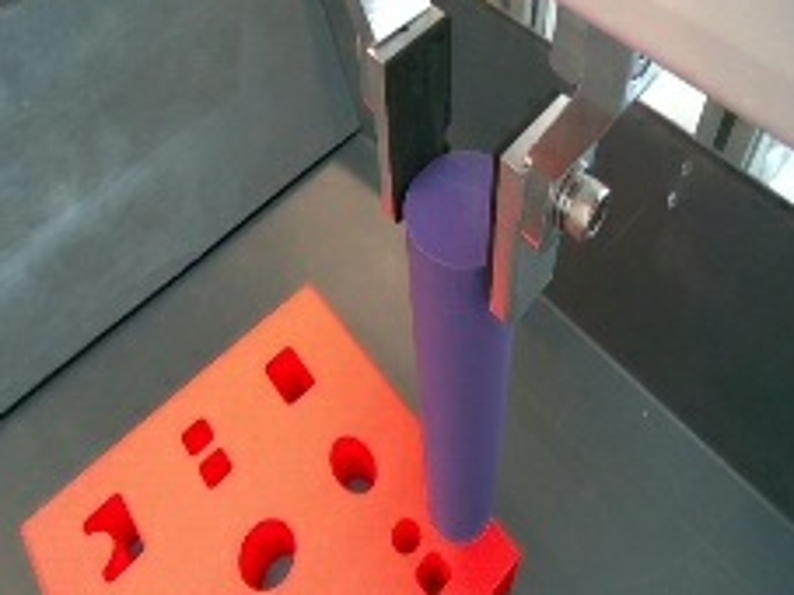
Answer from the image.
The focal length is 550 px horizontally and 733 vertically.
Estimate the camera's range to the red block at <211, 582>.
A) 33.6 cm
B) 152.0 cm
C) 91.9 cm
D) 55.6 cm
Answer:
A
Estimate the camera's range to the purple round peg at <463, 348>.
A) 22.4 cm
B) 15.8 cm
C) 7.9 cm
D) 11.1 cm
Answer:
B
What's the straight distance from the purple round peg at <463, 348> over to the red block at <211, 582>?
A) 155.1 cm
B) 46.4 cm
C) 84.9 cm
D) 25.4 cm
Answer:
D
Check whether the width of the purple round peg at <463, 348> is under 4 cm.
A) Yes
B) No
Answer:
A
